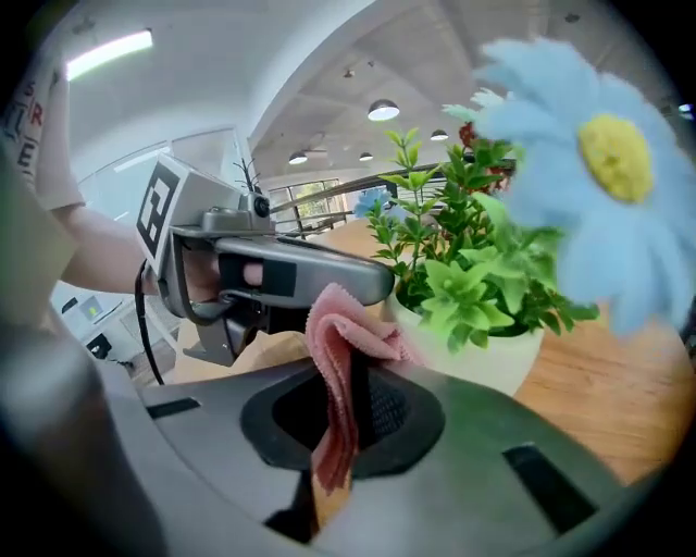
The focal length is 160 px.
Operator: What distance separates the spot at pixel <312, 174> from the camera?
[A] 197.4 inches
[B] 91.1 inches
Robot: A
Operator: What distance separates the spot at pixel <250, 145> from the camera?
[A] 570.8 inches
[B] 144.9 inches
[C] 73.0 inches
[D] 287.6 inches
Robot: C
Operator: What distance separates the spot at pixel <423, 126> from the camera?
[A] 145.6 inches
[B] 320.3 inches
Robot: A
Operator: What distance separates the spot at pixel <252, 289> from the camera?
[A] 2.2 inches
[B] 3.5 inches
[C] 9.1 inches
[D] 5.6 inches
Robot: B
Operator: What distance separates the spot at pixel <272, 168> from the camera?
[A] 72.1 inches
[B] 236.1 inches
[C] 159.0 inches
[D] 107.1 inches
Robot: C
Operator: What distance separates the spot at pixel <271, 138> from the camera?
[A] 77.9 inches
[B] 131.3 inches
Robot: B
